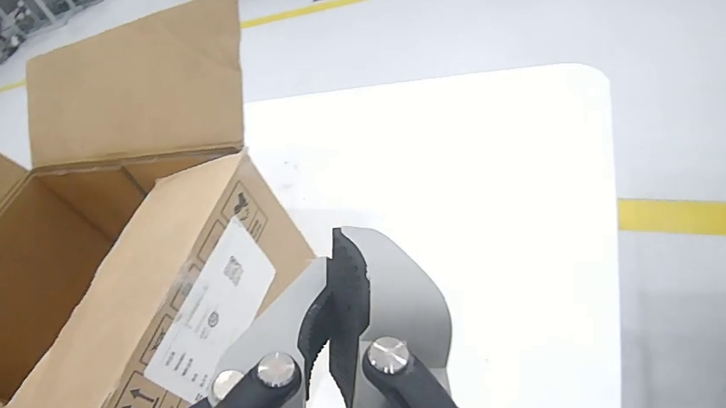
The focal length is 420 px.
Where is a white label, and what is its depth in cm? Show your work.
Position in the image: (224, 299)
Endpoints: (172, 392), (256, 243)
Apparent size = √((256 − 172)² + (392 − 243)²) = 171 px
Physical size ≈ 12.6 cm
Distance = focal length × physical size / apparent size = 420 × 12.6 / 171 = 30.9 cm
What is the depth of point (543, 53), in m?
1.451
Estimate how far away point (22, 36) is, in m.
4.536
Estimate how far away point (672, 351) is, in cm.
78.9
